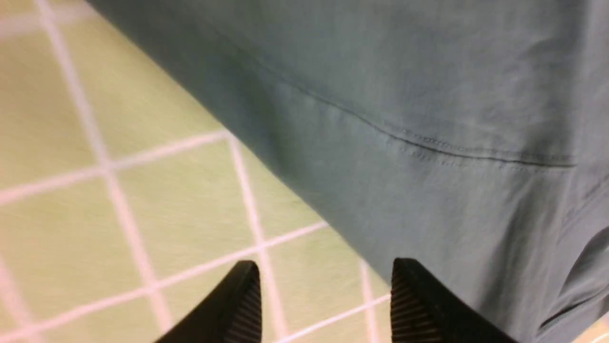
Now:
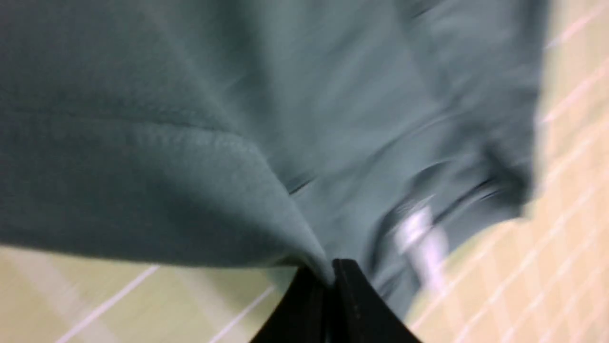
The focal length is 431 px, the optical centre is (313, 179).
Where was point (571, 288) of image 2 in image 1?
out of view
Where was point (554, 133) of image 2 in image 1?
out of view
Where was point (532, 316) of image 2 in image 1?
out of view
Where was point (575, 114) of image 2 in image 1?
out of view
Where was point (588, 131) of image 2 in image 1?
out of view
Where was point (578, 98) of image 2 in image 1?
out of view
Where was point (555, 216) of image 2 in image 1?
out of view
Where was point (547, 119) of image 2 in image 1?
out of view
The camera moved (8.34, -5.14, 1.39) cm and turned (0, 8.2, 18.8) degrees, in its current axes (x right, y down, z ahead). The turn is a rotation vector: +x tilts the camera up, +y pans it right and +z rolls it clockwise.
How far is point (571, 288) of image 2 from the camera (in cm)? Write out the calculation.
In image 1: out of view, so can't triangulate
Depth ≈ 42.0 cm
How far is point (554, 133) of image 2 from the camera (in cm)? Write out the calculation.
In image 1: out of view, so can't triangulate
Depth ≈ 34.0 cm
